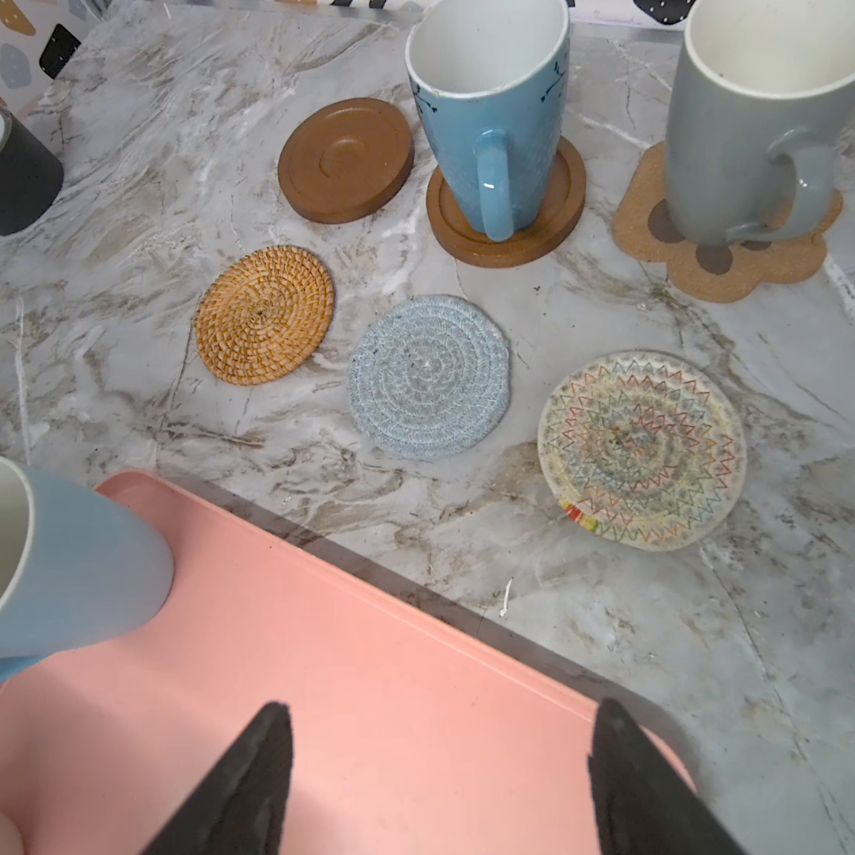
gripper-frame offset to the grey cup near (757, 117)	Right 0.137 m, up 0.107 m, forward 0.185 m
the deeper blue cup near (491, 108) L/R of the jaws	Right
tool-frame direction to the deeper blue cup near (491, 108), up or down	Up
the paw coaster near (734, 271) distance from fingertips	0.300 m
